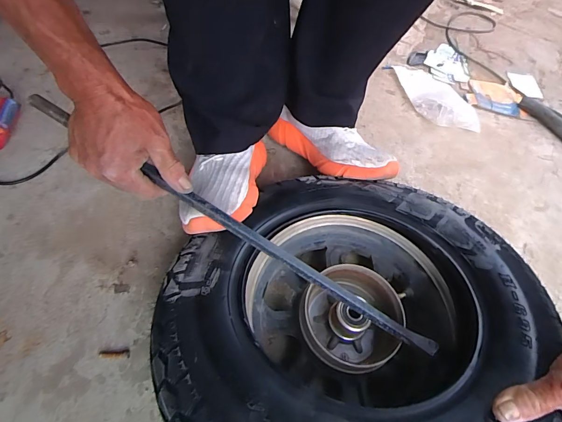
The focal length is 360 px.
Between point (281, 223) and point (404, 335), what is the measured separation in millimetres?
198

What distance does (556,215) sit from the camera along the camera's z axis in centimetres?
71.3

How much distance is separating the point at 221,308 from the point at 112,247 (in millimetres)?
246

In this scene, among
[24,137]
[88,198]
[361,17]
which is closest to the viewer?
[361,17]

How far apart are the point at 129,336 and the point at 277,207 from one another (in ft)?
0.838

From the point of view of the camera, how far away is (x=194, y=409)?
30.1 cm

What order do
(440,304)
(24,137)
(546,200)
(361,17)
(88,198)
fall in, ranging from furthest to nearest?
(546,200) → (24,137) → (88,198) → (440,304) → (361,17)

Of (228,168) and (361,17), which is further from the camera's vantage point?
(228,168)

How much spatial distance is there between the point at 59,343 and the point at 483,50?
1.199 meters

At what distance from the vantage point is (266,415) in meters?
0.291

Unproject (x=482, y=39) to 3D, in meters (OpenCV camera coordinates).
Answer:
(0.593, -0.505, 1.046)

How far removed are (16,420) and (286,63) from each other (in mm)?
559

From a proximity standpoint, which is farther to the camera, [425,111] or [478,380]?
[425,111]

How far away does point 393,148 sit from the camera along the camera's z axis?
70.7 centimetres

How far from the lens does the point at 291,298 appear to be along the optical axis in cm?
51.0

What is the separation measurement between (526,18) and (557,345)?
1.266 metres

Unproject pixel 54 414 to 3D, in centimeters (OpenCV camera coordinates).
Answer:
(-26.1, 23.4, 40.9)

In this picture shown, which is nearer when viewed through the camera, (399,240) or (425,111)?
(399,240)

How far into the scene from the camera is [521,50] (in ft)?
3.421

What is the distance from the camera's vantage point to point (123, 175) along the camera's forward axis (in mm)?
344

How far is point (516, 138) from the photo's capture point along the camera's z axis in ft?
2.644

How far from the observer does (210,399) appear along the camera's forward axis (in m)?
0.302

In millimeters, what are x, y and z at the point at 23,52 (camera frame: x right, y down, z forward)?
(-523, -322, 721)
